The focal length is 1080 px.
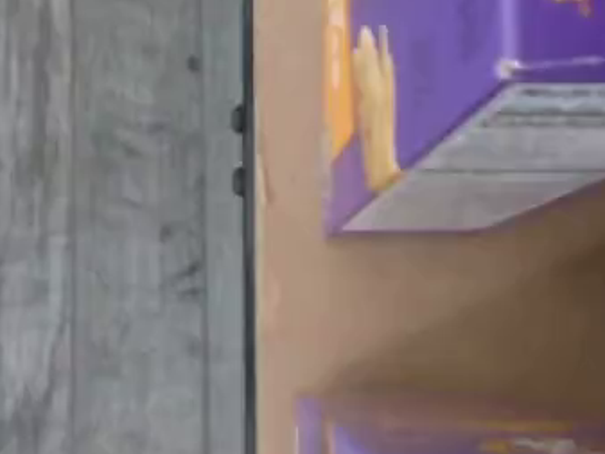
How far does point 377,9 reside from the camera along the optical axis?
0.680 ft

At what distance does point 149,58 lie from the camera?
0.40 m

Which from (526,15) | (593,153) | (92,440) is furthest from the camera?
(92,440)

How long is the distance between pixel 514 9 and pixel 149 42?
283mm

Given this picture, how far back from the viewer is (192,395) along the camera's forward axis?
38.5 centimetres

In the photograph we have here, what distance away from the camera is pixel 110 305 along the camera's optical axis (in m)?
0.39

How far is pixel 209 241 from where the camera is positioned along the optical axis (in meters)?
0.39

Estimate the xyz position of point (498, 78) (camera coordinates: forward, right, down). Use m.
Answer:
(0.130, 0.023, -0.018)

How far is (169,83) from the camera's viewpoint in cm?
39.5

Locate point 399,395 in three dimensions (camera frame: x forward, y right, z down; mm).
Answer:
(304, 27, 47)

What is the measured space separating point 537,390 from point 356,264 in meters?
0.07

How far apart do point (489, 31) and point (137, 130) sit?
0.893 feet

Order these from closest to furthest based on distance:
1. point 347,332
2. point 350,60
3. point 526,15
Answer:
point 526,15 < point 350,60 < point 347,332

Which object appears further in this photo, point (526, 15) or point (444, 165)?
point (444, 165)

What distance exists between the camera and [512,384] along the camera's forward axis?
0.33 m

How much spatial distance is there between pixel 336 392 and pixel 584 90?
0.20 m

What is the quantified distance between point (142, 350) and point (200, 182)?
0.06 m

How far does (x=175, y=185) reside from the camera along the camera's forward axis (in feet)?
1.29

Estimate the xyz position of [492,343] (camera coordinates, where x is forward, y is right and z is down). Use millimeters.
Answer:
(326, 57, 35)

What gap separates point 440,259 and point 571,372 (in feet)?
0.17

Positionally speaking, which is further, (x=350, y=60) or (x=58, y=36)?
(x=58, y=36)

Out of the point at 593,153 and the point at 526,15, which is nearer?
the point at 526,15

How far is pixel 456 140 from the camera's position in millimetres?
167
